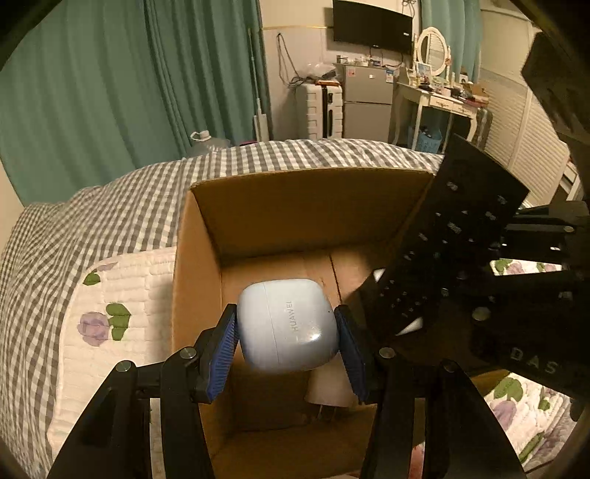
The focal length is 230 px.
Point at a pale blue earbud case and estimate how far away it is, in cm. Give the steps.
Pixel: (288, 324)
Edges: (237, 331), (336, 320)
Size in the image = sqrt((336 - 237)^2 + (331 - 320)^2) = 100 px
Physical size: about 4.6 cm
Depth = focal length * physical size / size in the image = 230 * 4.6 / 100 = 10.6 cm
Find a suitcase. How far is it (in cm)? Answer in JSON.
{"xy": [321, 111], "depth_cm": 136.8}
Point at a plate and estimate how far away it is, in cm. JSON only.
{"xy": [450, 251], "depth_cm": 8.6}
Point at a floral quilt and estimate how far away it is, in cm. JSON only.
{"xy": [111, 324], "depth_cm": 18.3}
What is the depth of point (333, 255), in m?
0.244
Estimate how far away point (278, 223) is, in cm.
19.8
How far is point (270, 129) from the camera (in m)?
1.867
